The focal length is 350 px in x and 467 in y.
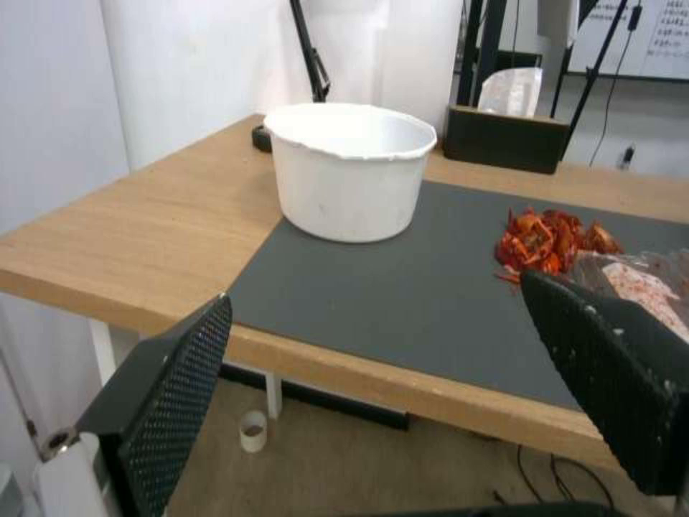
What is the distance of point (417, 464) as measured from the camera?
112.0 centimetres

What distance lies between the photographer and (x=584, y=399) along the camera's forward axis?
8.8cm

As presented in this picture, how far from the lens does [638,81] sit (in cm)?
241.2

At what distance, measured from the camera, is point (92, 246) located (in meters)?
0.386

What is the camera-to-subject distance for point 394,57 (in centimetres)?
76.0

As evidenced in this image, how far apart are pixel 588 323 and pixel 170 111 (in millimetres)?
1088

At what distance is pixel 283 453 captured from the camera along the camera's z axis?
1127 millimetres

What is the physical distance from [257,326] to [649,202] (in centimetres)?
71.4

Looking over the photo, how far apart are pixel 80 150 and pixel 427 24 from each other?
0.857 m

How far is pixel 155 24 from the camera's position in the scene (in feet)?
2.931

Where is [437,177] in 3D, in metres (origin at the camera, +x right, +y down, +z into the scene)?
(0.171, -0.114, 0.642)

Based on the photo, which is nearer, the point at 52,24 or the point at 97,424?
the point at 97,424

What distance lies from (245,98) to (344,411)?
836 mm

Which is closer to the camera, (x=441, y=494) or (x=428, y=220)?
(x=428, y=220)

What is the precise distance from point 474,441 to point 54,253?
120.9cm

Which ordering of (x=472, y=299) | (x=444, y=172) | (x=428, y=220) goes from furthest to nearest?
1. (x=444, y=172)
2. (x=428, y=220)
3. (x=472, y=299)

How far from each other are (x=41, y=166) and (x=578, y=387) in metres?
1.042

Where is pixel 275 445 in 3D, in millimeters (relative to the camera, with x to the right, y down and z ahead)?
(-228, 457, 1143)

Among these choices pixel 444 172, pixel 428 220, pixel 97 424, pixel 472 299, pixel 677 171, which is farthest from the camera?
pixel 677 171

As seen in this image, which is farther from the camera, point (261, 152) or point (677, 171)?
point (677, 171)

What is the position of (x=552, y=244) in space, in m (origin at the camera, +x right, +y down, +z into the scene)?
(0.251, -0.015, 0.417)

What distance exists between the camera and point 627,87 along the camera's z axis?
95.92 inches

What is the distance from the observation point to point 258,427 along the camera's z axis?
1.148 metres
